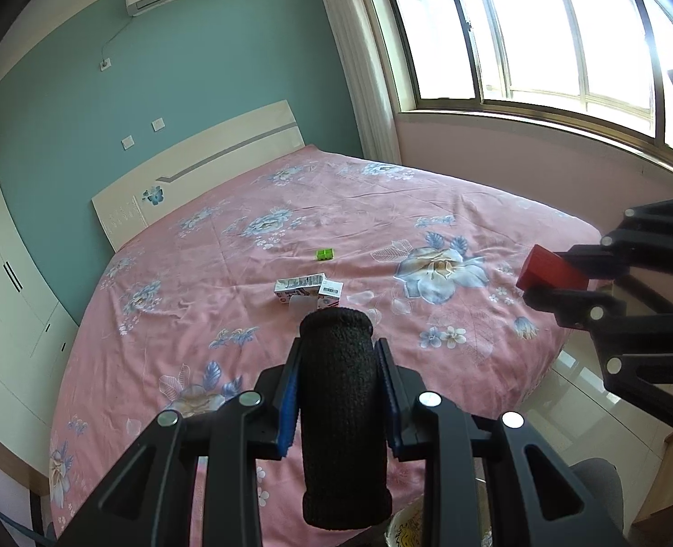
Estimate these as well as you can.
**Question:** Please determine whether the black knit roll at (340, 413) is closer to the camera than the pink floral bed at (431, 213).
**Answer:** Yes.

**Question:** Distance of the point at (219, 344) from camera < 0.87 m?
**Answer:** Yes.

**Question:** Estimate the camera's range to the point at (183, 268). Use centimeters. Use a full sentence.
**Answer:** The distance from the camera to the point at (183, 268) is 99.8 cm.

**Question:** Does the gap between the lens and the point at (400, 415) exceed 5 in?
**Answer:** No.

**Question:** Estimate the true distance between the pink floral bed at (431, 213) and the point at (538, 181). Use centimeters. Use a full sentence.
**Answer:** The distance from the pink floral bed at (431, 213) to the point at (538, 181) is 92.6 cm.

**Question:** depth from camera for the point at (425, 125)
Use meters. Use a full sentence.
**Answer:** Along the camera's viewing axis, the point at (425, 125) is 1.692 m out.

